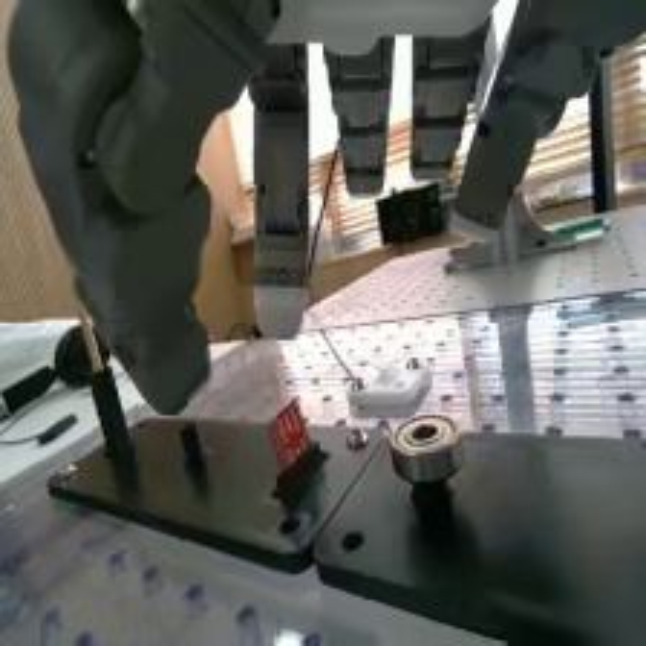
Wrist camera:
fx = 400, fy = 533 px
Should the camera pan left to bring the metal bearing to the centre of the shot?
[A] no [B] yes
A
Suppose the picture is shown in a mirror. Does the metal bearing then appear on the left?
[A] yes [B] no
A
